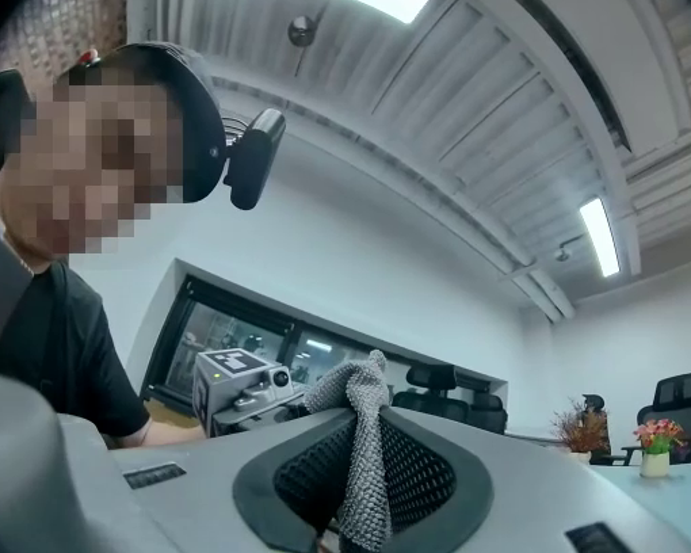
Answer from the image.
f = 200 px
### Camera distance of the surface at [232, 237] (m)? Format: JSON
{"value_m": 1.65}

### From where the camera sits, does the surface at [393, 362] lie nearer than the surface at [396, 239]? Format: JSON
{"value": true}

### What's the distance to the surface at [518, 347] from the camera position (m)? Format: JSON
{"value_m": 2.60}

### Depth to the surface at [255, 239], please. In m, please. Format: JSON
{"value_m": 1.72}

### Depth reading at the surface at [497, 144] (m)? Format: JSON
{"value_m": 1.58}

